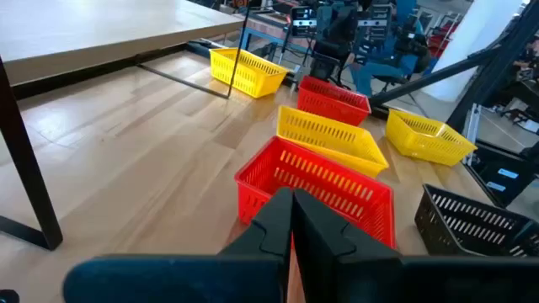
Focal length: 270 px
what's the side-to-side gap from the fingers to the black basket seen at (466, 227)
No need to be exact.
25 cm right
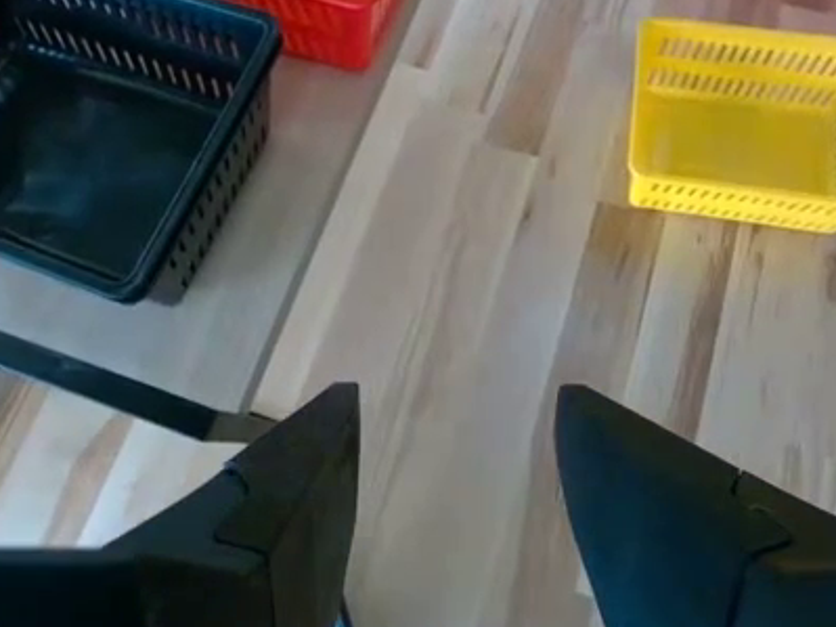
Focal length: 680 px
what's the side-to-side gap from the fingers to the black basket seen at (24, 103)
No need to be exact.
18 cm left
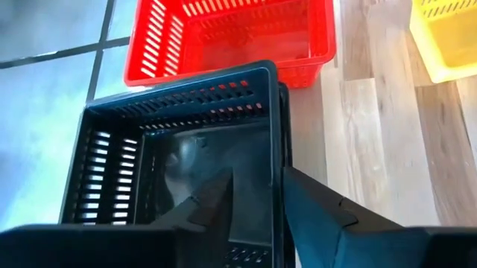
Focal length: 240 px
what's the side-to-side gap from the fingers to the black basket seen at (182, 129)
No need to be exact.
6 cm left
